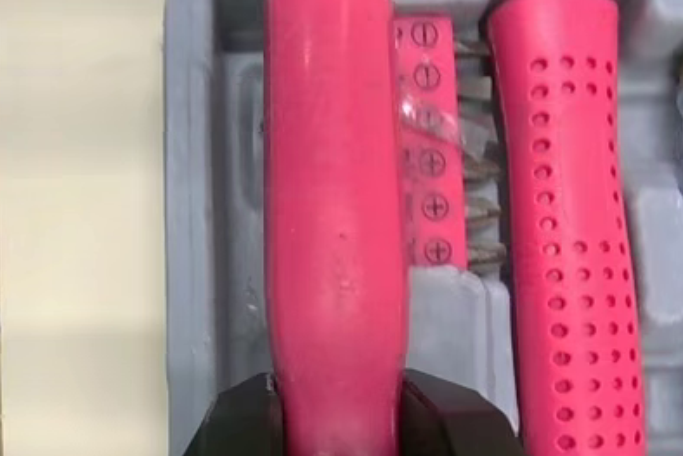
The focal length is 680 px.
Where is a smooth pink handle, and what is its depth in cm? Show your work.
Location: (552, 35)
Endpoints: (515, 280), (631, 272)
Span in the image = sqrt((631 - 515)^2 + (280 - 272)^2) = 116 px
Actual span: about 1.9 cm
Depth = focal length * actual span / span in the image = 680 * 1.9 / 116 = 11.1 cm
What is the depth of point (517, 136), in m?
0.12
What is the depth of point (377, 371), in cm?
9.0
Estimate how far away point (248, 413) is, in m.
0.08
